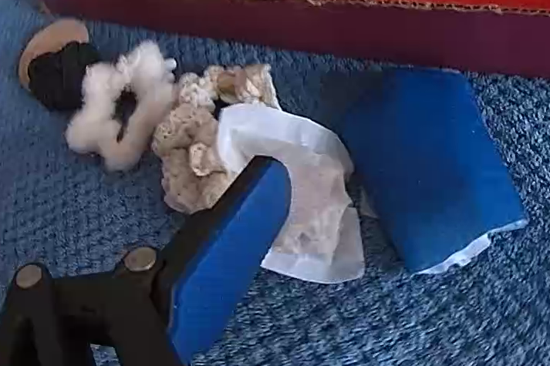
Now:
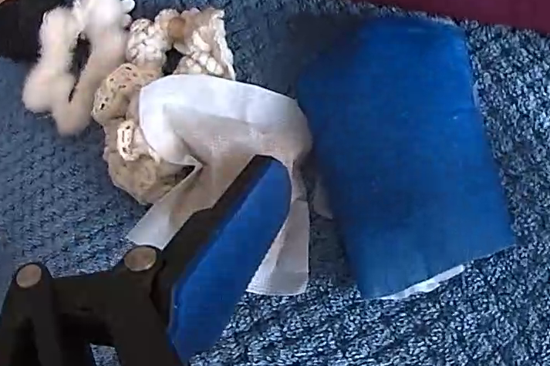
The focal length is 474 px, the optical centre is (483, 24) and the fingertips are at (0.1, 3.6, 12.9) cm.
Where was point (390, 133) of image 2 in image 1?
[419, 149]
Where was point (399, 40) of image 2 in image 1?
[421, 83]
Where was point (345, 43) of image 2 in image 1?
[377, 88]
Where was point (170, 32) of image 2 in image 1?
[219, 84]
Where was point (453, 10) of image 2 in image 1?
[458, 63]
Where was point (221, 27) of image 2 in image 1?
[269, 77]
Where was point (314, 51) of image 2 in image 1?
[354, 96]
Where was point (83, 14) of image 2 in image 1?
[129, 68]
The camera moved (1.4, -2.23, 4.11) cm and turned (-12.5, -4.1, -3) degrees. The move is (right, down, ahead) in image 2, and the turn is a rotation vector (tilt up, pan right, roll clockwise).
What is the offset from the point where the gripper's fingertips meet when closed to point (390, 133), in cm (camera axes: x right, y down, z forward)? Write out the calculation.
Same point in image 1: (419, 149)
Lens distortion: small
With the camera's turn undone = (419, 149) rotated by (12.5, 4.1, 3) degrees = (451, 40)
Disparity in y = 40 − 133 = -93 px
Pixels from centre = 40 − 24 = 16 px
Depth = (focal length × move down − pixels from centre × move ahead) ÷ disparity = (474 × (-2.23) − 16 × 4.11) ÷ (-93) = (-1057.02 − 65.76) ÷ (-93) = -1122.78 ÷ (-93) = 12.1 cm
Right of the camera = (x − centre x) × depth ÷ focal length = (390 − 483) × 12.1 ÷ 474 = -2.4 cm
Down from the camera = (y − centre y) × depth ÷ focal length = (133 − 24) × 12.1 ÷ 474 = 2.8 cm
From the fingertips = (right, down, depth) − fingertips = (-2.4, 2.8, 12.1) − (0.1, 3.6, 12.9) = (-2.5, -0.8, -0.8) cm
Between the fingers? maybe
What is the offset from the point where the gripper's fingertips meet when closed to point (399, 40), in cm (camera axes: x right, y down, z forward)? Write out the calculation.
Same point in image 1: (421, 83)
Lens distortion: small
With the camera's turn undone = (421, 83) rotated by (12.5, 4.1, 3) degrees = (455, -23)
Disparity in y = -23 − 40 = -63 px
Pixels from centre = -23 − 24 = -47 px
Depth = (focal length × move down − pixels from centre × move ahead) ÷ disparity = (474 × (-2.23) − (-47) × 4.11) ÷ (-63) = (-1057.02 − (-193.17)) ÷ (-63) = -863.85 ÷ (-63) = 13.7 cm
Right of the camera = (x − centre x) × depth ÷ focal length = (399 − 483) × 13.7 ÷ 474 = -2.4 cm
Down from the camera = (y − centre y) × depth ÷ focal length = (40 − 24) × 13.7 ÷ 474 = 0.5 cm
From the fingertips = (right, down, depth) − fingertips = (-2.4, 0.5, 13.7) − (0.1, 3.6, 12.9) = (-2.5, -3.1, 0.8) cm
Between the fingers? no
